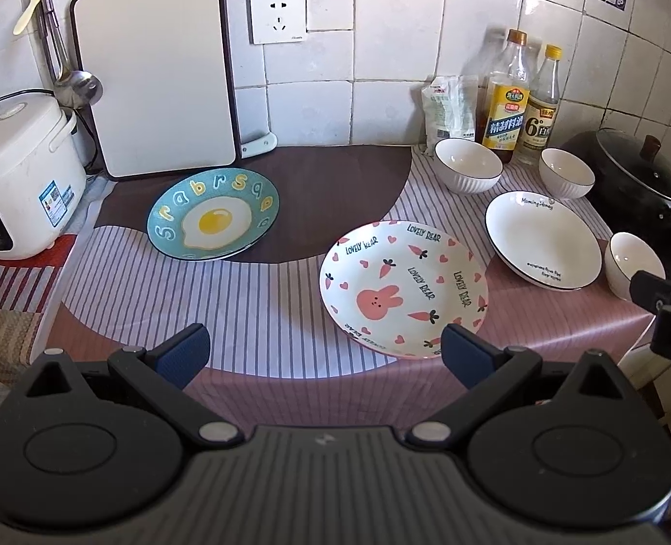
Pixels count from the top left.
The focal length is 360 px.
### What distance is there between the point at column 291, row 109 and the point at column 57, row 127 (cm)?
41.5 cm

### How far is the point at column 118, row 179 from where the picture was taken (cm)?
58.3 cm

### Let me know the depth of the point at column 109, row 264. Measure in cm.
45.8 cm

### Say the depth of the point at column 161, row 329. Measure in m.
0.399 m

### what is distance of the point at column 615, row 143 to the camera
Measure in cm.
55.2 cm

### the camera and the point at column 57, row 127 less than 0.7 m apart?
Yep

